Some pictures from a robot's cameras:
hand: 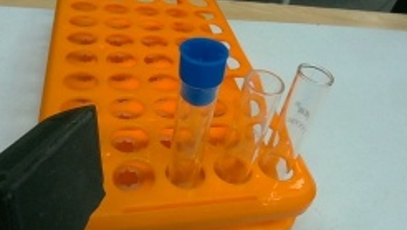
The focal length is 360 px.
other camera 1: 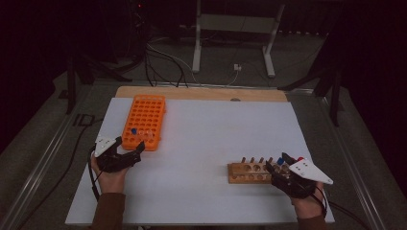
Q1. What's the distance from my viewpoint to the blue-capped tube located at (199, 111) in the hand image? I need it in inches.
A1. 5.1

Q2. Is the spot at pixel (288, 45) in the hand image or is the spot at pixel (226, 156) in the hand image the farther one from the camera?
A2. spot at pixel (288, 45) in the hand image

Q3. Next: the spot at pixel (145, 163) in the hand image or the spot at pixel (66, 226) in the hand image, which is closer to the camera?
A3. spot at pixel (66, 226) in the hand image

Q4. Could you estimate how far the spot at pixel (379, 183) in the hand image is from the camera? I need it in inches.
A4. 9.7

